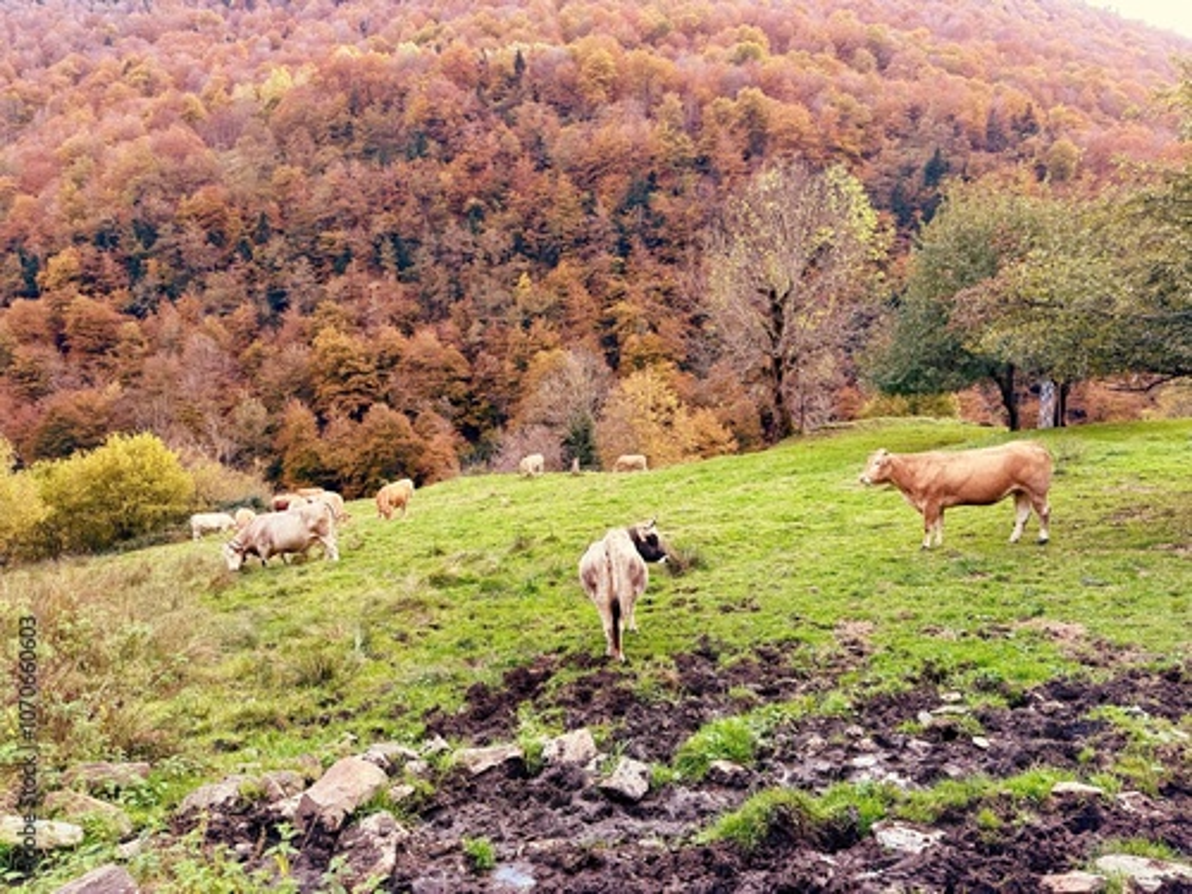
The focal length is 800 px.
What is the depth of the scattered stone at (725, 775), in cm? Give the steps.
Opposite edges: (708, 768), (748, 779)
Actual size ≈ 36.6 cm
Apparent size = √((748 - 708)² + (779 - 768)²) = 41 px
Distance from the camera = focal length · actual size / apparent size = 800 · 36.6 / 41 = 714.1 cm
